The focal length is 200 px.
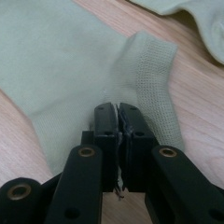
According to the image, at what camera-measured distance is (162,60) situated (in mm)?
122

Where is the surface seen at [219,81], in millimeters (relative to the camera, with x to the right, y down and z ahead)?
(63, -18, 125)

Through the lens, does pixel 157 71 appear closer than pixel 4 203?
No

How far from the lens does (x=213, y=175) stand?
109 millimetres

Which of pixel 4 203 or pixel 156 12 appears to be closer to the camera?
pixel 4 203

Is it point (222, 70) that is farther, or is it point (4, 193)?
point (222, 70)

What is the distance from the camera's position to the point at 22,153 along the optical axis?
0.361ft

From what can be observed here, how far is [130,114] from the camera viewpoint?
0.09m

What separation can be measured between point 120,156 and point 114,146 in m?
0.01

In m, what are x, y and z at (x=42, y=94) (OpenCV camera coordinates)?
(-0.040, -0.010, 0.113)

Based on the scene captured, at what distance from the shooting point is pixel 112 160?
0.252ft

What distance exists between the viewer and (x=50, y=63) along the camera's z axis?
125mm

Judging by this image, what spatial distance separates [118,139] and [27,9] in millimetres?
114

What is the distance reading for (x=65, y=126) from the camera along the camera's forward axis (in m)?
0.10

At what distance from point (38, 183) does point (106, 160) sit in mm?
27

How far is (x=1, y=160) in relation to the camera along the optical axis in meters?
0.11

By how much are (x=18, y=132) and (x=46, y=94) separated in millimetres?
29

